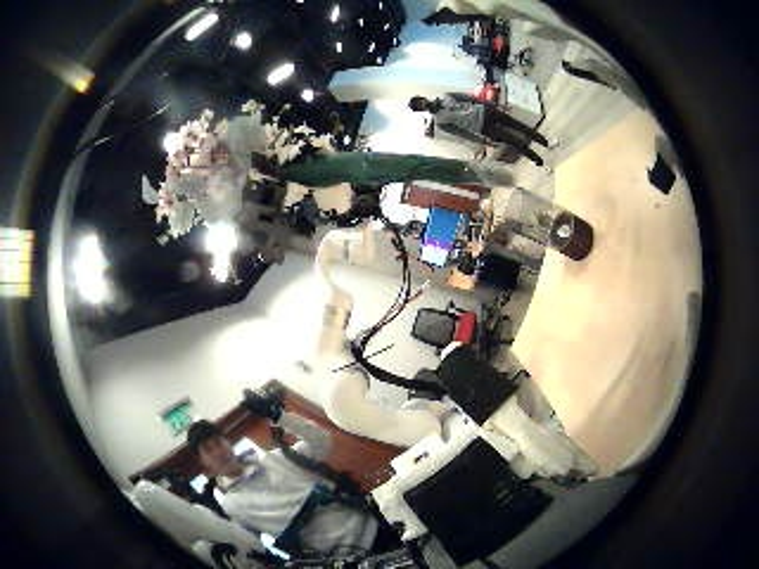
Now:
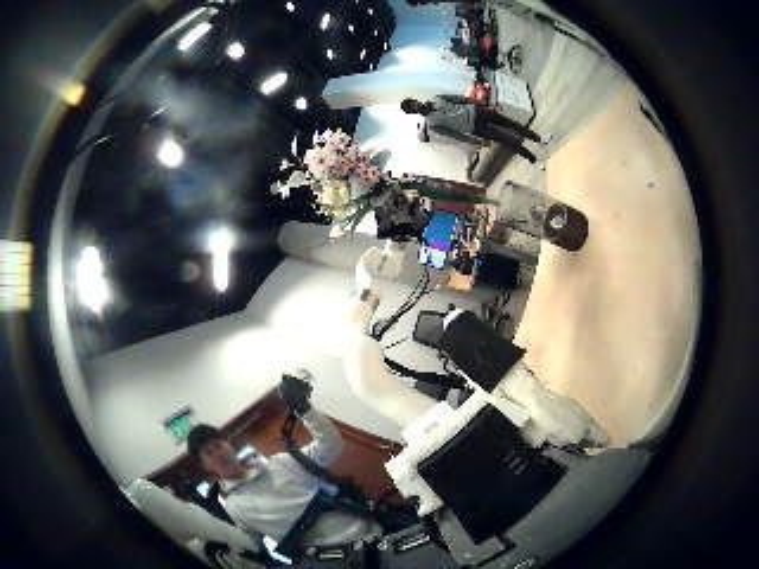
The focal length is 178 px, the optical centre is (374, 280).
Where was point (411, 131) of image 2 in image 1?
[418, 126]
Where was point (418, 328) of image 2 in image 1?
[417, 325]
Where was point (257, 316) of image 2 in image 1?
[257, 307]
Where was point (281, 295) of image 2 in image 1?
[281, 287]
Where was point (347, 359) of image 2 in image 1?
moved
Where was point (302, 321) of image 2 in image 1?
[302, 314]
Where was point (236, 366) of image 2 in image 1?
[234, 357]
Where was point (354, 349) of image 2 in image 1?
moved
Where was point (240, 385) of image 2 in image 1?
[239, 376]
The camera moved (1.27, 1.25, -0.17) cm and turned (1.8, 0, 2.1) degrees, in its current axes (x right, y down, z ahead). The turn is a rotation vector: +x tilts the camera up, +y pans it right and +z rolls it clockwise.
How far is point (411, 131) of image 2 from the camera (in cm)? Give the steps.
Same point in image 1: (418, 126)
Lens distortion: too large to triangulate
Depth ≈ 350.1 cm
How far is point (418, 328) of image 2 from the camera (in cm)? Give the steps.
Same point in image 1: (417, 325)
Lens distortion: small
With the camera's turn undone = (417, 325) rotated by (-1.8, 0, -2.1) degrees = (419, 329)
Disparity in x = 419 - 418 = 1 px, too small to triangulate
Depth ≈ 213.1 cm
